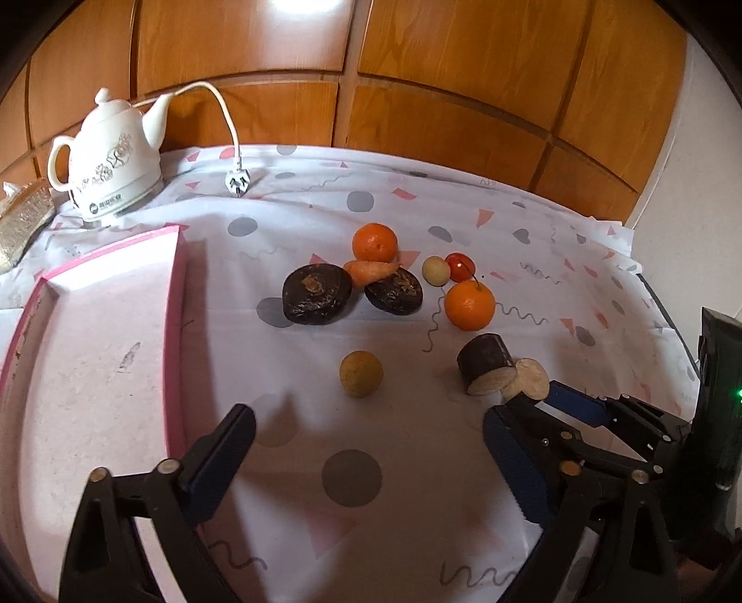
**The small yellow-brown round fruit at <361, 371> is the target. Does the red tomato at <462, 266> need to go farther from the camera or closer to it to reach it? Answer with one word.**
closer

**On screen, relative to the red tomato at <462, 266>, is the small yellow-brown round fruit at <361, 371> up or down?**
down

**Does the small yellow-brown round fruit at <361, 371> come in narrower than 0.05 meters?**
yep

